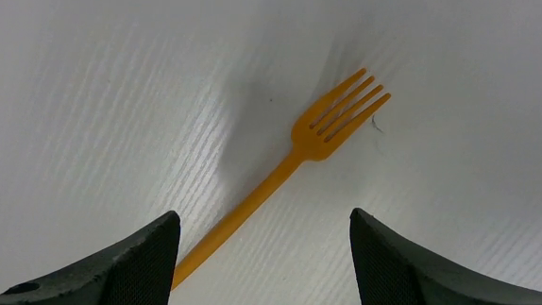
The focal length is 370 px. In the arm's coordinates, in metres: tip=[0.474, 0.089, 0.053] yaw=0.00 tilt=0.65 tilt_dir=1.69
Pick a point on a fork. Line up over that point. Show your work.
Fork: pixel (289, 165)
Where the gripper would land: (269, 188)
Offset right in the image: about 0.010 m
Offset up in the image: about 0.011 m
Image right, in the arm's axes = (cos(yaw), sin(yaw)) = (cos(0.00), sin(0.00)) = (1.000, 0.000)
Image up, in the arm's axes = (-sin(yaw), cos(yaw)) = (0.000, 1.000)
Move = offset right * image right + offset up * image up = 0.010 * (1.000, 0.000) + 0.011 * (0.000, 1.000) = (0.010, 0.011) m
Goal = tip + move = (0.474, 0.089) + (0.010, 0.011) = (0.484, 0.100) m
Distance to move = sqrt(0.010^2 + 0.011^2) = 0.015 m
Lined up already (within 0.02 m)? 0.015 < 0.02, so yes
